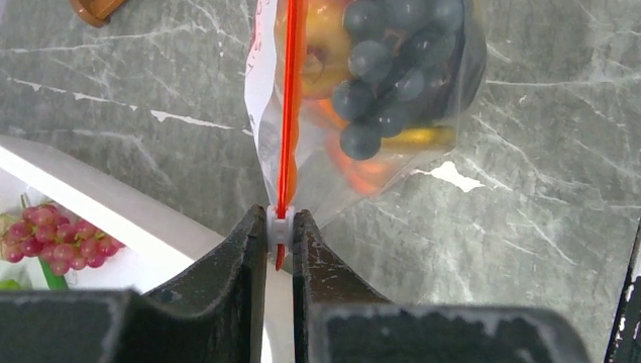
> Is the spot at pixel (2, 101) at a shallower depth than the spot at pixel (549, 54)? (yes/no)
No
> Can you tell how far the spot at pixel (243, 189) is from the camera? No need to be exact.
41 centimeters
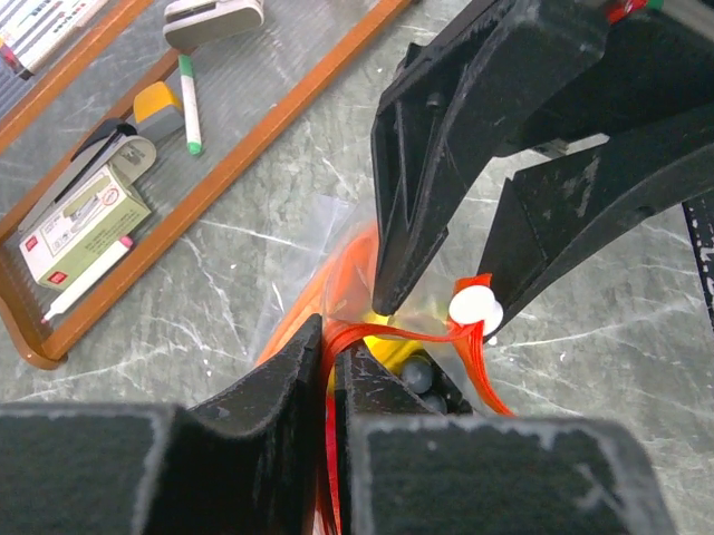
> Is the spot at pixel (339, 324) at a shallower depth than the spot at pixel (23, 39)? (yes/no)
Yes
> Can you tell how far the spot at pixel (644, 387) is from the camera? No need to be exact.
30 centimeters
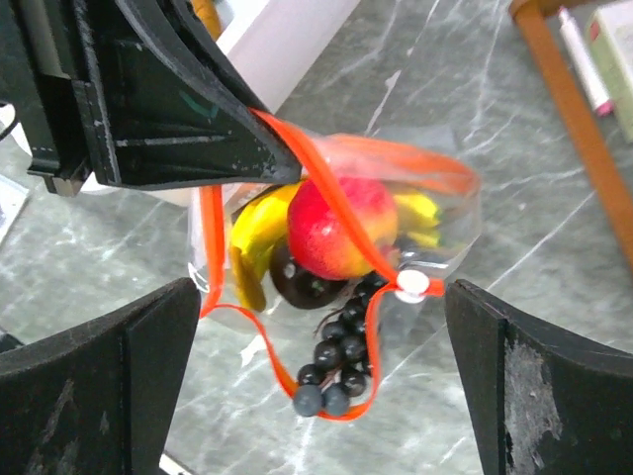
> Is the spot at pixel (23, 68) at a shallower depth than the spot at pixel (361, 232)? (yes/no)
Yes
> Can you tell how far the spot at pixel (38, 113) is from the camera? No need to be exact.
15 centimeters
